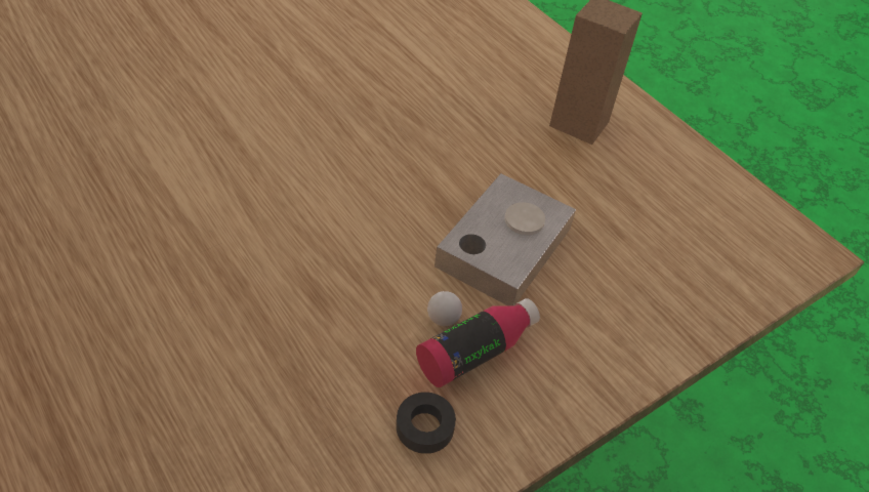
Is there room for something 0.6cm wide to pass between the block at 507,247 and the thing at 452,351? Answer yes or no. Yes
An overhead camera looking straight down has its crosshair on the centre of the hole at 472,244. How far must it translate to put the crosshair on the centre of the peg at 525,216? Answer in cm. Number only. 8.0
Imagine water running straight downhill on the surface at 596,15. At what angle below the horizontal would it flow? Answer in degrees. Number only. 0
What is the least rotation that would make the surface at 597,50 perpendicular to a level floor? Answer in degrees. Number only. 0
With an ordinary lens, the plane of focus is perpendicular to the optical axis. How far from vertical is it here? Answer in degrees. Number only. 48
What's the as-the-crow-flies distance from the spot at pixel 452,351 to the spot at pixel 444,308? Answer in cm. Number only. 6.8
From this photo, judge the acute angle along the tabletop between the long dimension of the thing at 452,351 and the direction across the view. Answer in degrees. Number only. 35
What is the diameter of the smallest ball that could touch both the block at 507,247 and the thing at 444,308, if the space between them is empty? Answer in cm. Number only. 4.1
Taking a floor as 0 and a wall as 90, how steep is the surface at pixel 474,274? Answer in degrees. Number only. 89
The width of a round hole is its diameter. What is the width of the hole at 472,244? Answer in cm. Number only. 3.3
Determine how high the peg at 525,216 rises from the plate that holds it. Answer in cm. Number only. 0.6
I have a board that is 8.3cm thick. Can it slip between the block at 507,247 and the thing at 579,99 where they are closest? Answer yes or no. Yes
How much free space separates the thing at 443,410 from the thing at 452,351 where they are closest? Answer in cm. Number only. 1.1
